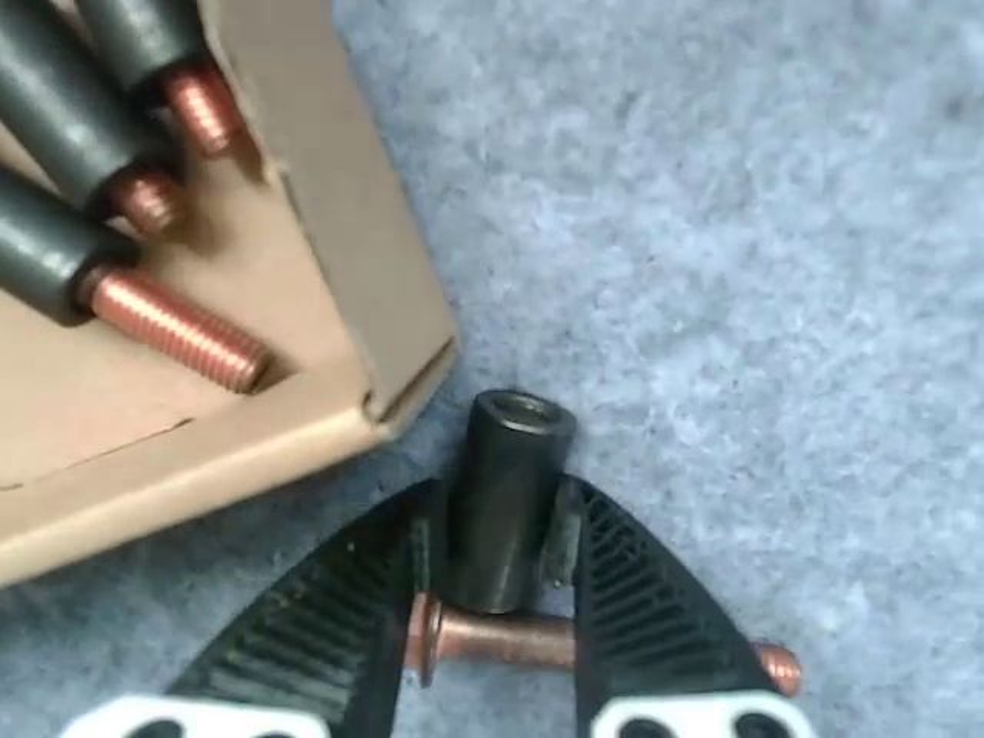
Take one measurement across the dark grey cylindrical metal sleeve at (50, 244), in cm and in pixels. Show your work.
Real span ~ 1.6 cm
Edge pixels: (19, 298), (71, 209)
Span in the image = sqrt((71 - 19)**2 + (298 - 209)**2) = 103 px
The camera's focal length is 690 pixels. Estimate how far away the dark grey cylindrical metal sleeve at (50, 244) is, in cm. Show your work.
Depth = focal length * real span / span in the image = 690 * 1.6 / 103 = 10.7 cm
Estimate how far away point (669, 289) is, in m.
0.116
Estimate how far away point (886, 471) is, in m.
0.120
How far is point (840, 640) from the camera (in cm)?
12.9
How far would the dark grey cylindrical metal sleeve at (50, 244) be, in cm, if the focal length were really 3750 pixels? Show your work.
Depth = focal length * real span / span in the image = 3750 * 1.6 / 103 = 58.3 cm
